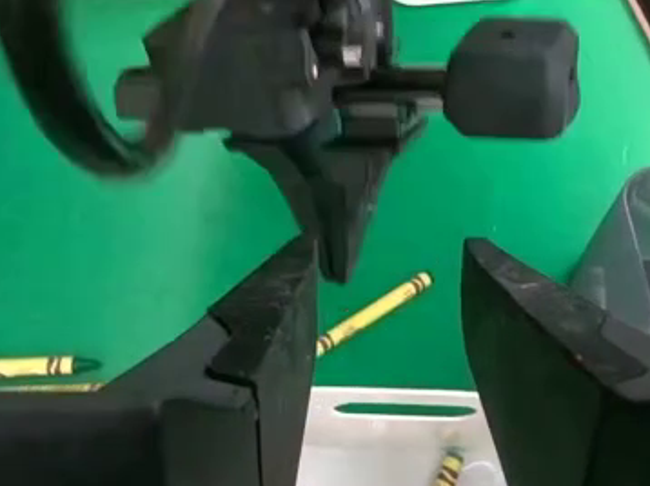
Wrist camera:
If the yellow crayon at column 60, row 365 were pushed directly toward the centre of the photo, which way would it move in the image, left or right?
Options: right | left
right
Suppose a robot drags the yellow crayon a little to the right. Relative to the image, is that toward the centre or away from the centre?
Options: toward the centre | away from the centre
toward the centre
